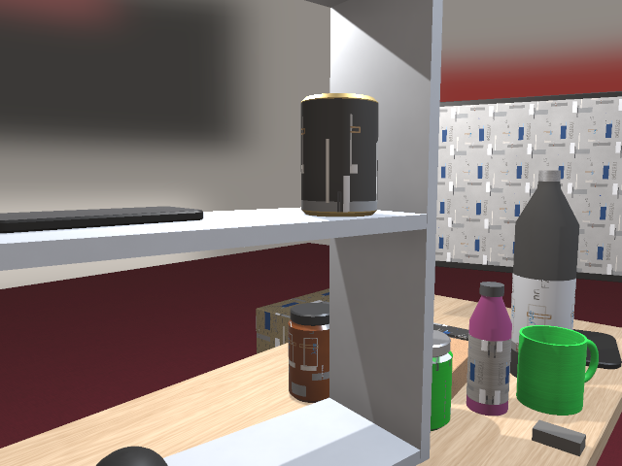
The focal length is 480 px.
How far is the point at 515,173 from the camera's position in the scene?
83.9 cm

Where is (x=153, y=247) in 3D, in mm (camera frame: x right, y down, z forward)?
(-101, 9, 317)

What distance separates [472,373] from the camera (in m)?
0.605

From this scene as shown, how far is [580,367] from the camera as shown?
0.589 meters

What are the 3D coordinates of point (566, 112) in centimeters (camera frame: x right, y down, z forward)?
(43.3, -20.5, 79.0)

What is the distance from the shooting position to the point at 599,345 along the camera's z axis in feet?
2.654

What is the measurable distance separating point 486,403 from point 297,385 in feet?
0.799

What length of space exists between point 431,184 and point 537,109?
0.470m

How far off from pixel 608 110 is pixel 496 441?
565mm

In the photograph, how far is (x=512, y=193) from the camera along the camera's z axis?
84.5 cm

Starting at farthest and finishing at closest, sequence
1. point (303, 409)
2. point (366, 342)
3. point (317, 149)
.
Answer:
point (303, 409), point (366, 342), point (317, 149)

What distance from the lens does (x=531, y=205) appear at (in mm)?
685

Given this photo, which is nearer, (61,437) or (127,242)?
(127,242)

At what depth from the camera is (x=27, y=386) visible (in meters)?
2.334

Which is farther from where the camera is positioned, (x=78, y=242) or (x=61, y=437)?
(x=61, y=437)

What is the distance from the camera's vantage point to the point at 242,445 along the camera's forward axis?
0.520m

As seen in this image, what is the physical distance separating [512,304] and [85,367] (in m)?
2.422
